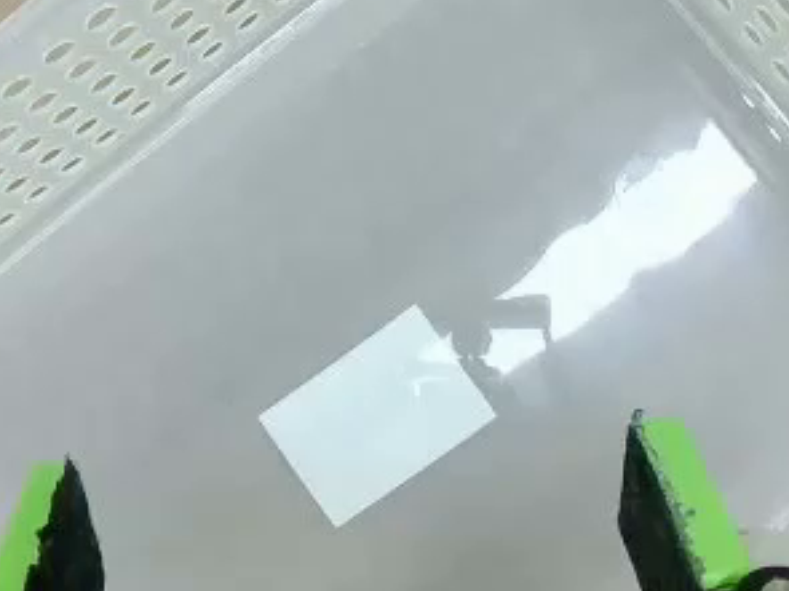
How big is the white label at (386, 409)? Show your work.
True size ≈ 5.2 cm
Edges: (295, 475), (457, 360)
Size in pixels = √((457 − 295)² + (475 − 360)²) = 199 px
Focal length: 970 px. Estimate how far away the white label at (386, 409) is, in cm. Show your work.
Depth = focal length × true size ÷ size in pixels = 970 × 5.2 ÷ 199 = 25.3 cm
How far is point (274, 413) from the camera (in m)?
0.248
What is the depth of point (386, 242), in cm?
25.3
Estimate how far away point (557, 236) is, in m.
0.250
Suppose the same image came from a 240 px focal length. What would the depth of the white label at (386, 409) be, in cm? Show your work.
Depth = focal length × true size ÷ size in pixels = 240 × 5.2 ÷ 199 = 6.3 cm
